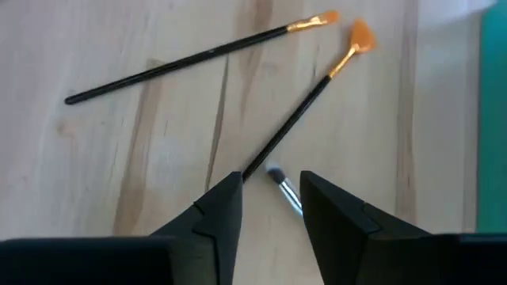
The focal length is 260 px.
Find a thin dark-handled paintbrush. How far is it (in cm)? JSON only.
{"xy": [321, 20], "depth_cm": 17.0}
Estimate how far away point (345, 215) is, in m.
0.069
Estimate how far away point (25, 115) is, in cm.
12.9
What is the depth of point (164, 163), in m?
0.141
